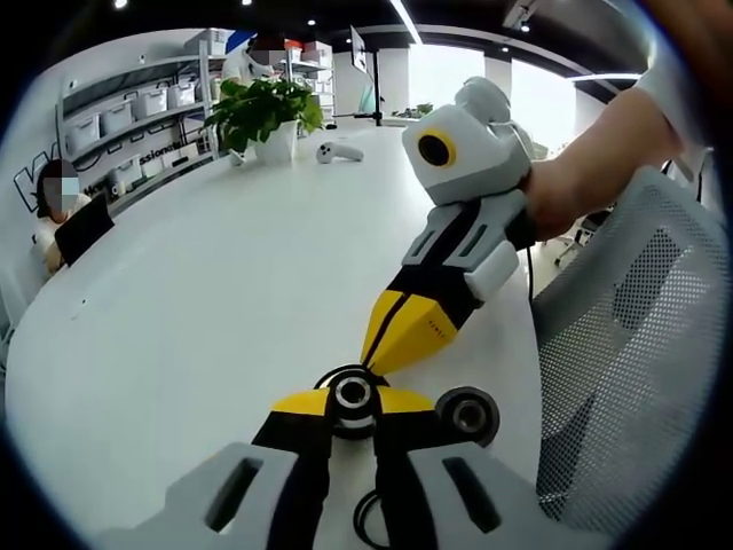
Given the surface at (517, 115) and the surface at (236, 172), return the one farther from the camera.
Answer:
the surface at (517, 115)
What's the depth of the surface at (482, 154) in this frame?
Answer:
111 mm
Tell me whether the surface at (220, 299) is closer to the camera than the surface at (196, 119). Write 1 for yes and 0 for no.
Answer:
1
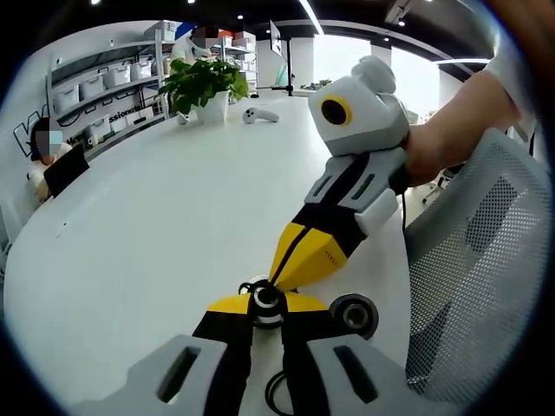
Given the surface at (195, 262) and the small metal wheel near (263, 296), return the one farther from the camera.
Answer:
the surface at (195, 262)
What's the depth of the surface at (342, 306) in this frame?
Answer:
115 mm
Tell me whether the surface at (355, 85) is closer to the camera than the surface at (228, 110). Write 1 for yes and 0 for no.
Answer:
1
